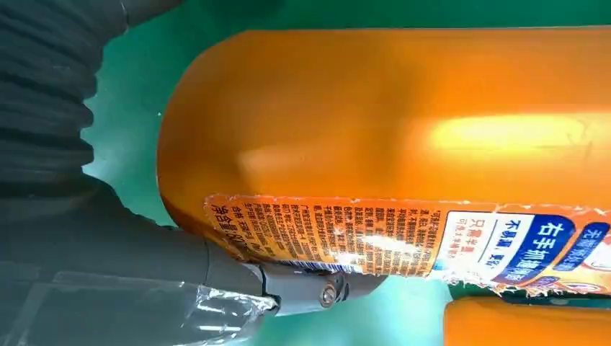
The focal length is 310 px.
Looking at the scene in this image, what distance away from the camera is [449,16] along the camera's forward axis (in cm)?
10.7

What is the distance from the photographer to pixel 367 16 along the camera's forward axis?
11.4cm

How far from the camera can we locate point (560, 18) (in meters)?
0.100

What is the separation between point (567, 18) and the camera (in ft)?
0.325

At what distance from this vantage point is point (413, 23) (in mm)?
112
